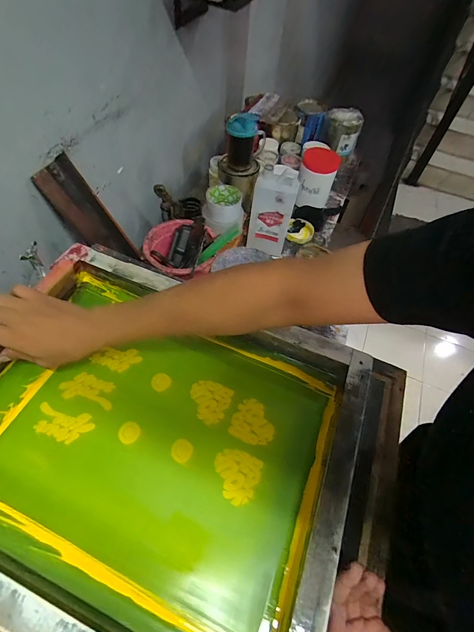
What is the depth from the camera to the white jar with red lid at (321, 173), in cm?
90.3
